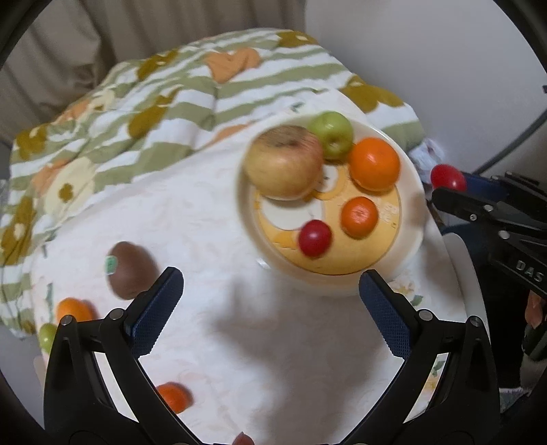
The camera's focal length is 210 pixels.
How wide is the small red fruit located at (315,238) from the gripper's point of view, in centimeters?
I'd estimate 3.0cm.
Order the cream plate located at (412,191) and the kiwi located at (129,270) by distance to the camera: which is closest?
I'd say the kiwi.
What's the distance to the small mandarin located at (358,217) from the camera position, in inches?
6.9in.
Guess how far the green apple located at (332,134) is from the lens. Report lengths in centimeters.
19.6cm.
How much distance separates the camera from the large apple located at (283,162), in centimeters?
Somewhere near 16.2cm.
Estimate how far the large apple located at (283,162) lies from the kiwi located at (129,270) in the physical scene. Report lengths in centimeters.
They're about 17.2cm apart.
